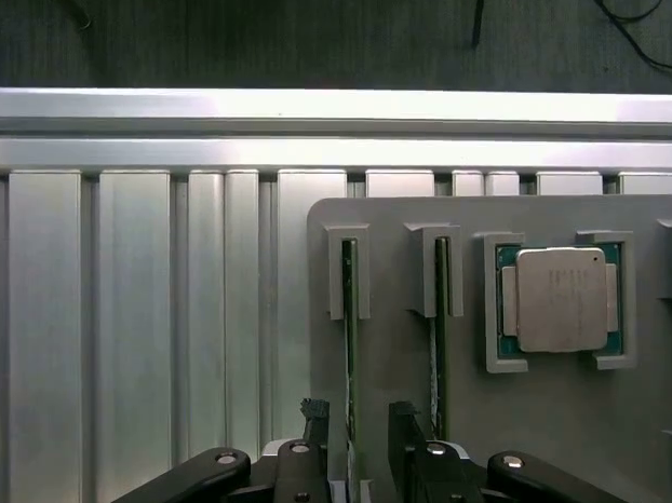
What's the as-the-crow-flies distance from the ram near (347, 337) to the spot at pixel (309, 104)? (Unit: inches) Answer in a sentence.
From the ram near (347, 337) to the spot at pixel (309, 104) it is 4.2 inches.
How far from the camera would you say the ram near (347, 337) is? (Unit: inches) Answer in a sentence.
The ram near (347, 337) appears at a camera distance of 6.7 inches.
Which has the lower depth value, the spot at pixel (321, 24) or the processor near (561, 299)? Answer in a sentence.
The spot at pixel (321, 24) and the processor near (561, 299) differ in depth, and the closer of them is the processor near (561, 299).
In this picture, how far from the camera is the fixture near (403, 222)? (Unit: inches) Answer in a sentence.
By my estimate, the fixture near (403, 222) is 7.4 inches from the camera.
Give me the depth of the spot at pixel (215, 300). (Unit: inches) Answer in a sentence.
The distance between the camera and the spot at pixel (215, 300) comes out to 7.6 inches.
